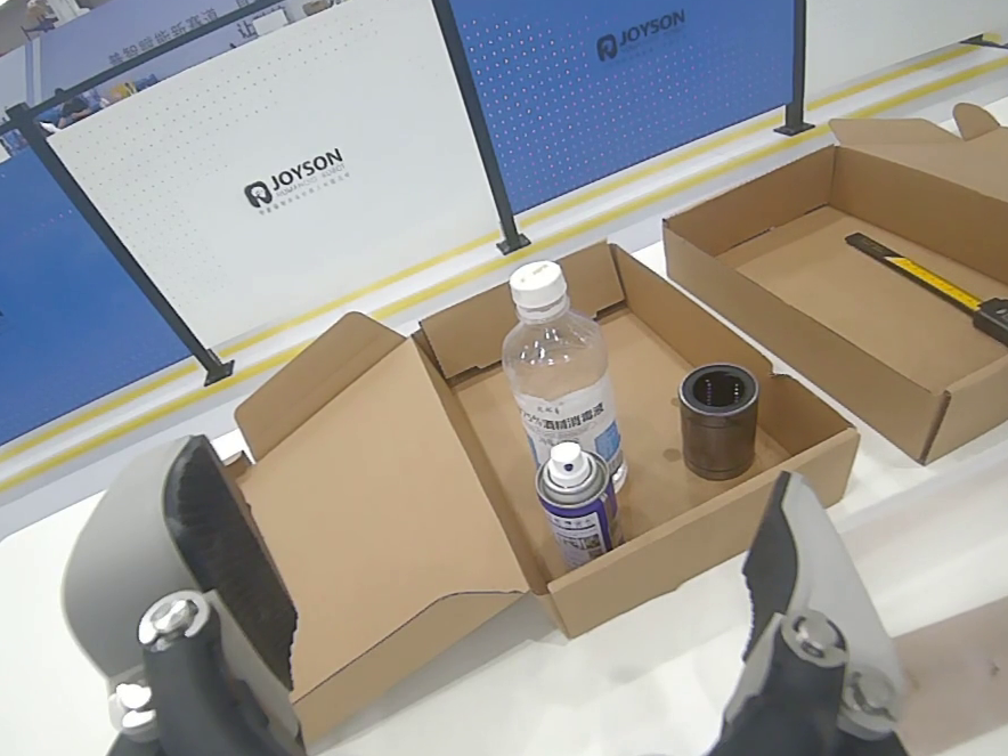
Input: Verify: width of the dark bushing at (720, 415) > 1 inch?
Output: yes
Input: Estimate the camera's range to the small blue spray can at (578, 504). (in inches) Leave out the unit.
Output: 12.0
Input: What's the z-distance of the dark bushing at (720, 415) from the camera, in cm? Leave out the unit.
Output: 34.9
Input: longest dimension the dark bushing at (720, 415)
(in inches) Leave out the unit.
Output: 3.2
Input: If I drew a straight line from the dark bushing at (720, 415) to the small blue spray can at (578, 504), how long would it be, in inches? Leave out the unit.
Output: 4.7
